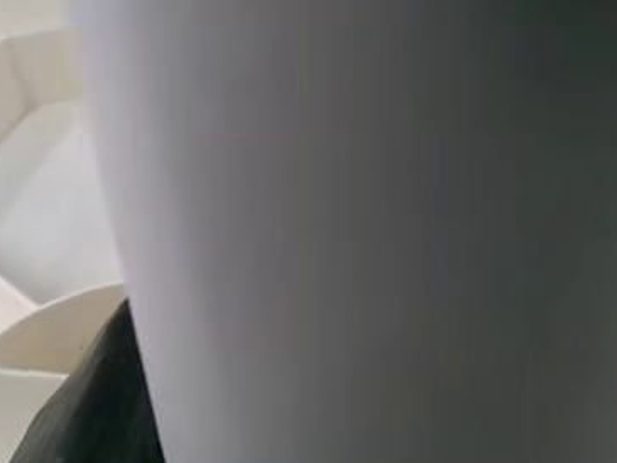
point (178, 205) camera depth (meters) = 0.053
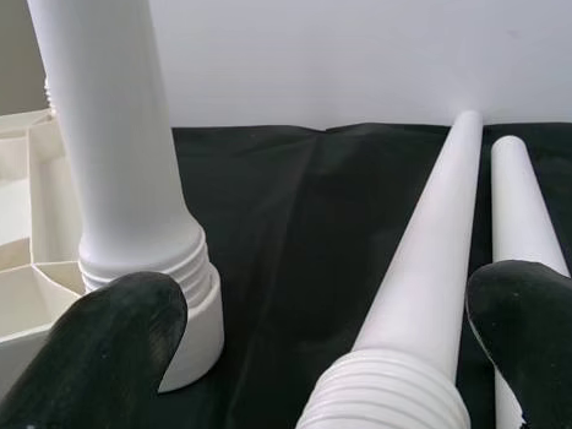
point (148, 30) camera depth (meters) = 0.166
